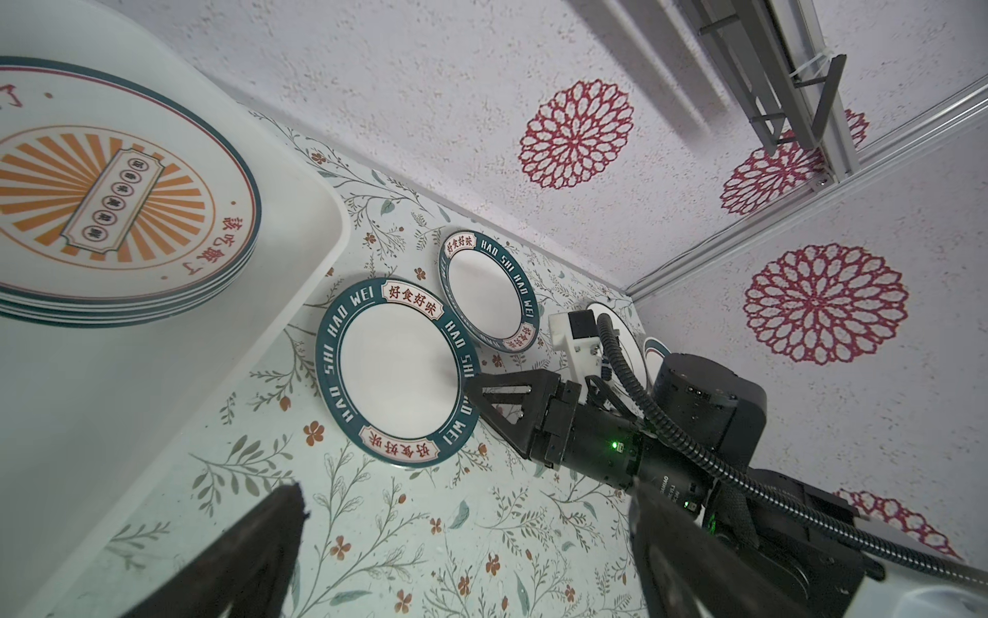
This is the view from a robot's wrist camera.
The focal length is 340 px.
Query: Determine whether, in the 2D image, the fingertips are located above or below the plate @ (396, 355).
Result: below
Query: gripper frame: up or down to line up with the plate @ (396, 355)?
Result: down
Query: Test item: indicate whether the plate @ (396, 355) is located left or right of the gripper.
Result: left
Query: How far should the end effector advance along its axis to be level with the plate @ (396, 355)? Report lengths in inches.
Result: 9.1
